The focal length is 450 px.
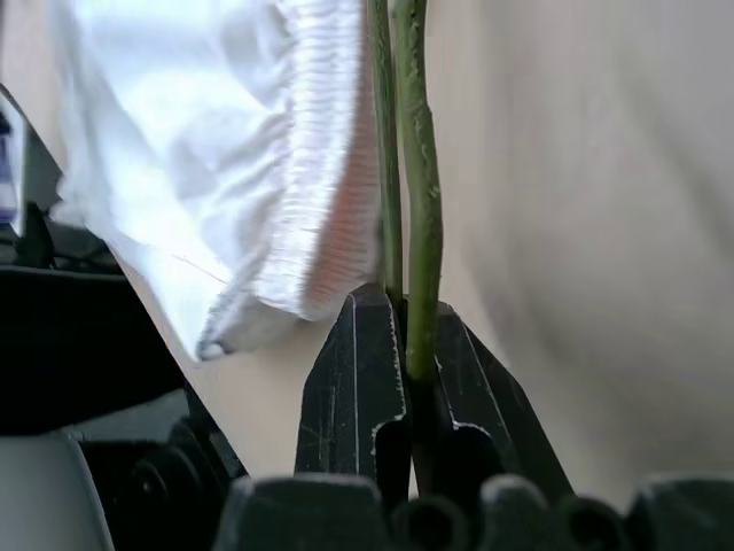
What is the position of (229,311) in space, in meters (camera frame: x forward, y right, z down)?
(0.141, -0.041, 0.012)

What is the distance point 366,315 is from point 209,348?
0.091 metres

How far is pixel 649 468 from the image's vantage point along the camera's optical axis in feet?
0.332

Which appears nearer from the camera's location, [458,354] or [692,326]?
[458,354]

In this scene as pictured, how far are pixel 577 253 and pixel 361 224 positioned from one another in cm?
5.8

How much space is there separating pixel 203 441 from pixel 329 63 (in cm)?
28.1

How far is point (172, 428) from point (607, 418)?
31.1 cm

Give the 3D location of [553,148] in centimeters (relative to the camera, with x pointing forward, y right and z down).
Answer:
(11.1, 4.7, -3.1)

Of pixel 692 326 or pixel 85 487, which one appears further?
pixel 85 487

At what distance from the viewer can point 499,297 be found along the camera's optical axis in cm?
12.3

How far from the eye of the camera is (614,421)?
0.106m

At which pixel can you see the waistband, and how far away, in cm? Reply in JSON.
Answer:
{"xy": [327, 172], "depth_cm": 13.0}

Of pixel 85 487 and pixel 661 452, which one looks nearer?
pixel 661 452

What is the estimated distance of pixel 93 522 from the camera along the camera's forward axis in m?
0.255

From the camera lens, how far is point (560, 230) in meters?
0.111

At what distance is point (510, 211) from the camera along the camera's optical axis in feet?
0.392

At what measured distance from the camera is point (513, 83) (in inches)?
4.61

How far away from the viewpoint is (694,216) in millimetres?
94
